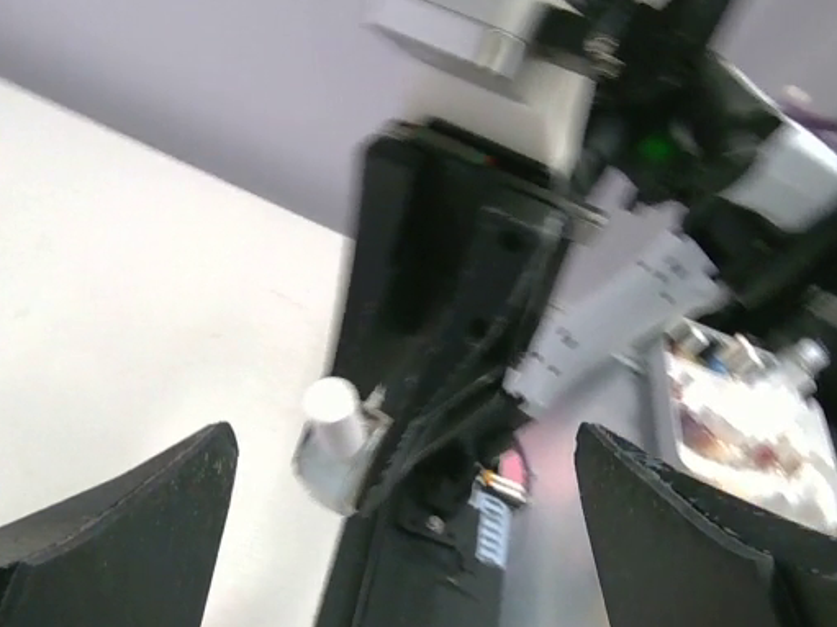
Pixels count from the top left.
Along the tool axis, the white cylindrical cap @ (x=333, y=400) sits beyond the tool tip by 3cm.
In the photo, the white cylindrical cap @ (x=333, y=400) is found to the left of the gripper.
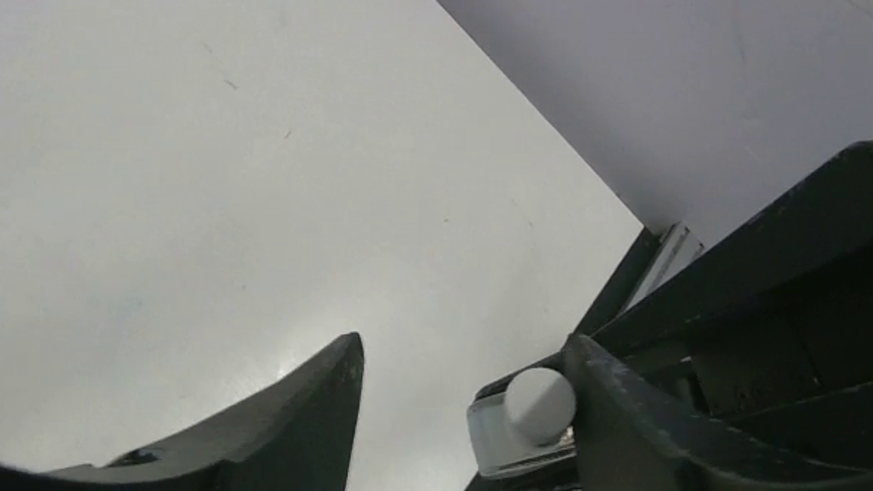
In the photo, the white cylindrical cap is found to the right of the gripper.
